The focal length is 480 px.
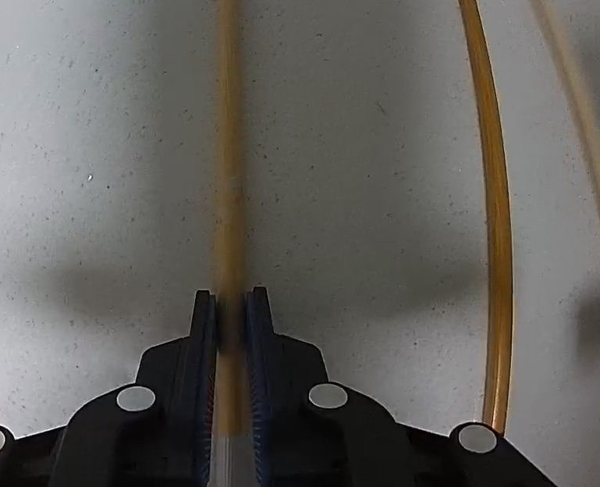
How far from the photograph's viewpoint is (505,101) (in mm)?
143

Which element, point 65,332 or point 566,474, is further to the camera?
point 566,474

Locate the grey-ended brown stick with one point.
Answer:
(228, 72)

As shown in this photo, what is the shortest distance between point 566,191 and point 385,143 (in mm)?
70

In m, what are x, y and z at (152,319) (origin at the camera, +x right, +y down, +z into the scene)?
(-0.040, 0.022, 0.127)

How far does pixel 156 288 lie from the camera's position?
127 millimetres

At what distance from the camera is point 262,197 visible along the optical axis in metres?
0.131

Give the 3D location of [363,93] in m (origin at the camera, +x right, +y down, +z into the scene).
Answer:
(0.020, -0.044, 0.136)

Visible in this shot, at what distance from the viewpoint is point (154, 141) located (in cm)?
12.7

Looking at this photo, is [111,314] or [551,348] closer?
[111,314]

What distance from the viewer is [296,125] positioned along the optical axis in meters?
0.133

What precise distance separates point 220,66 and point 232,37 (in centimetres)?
1.0

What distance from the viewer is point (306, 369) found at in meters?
0.093

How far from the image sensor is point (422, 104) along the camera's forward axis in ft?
0.454

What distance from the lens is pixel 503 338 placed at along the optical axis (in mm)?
141

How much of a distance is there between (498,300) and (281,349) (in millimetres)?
80

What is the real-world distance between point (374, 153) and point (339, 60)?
0.030 metres
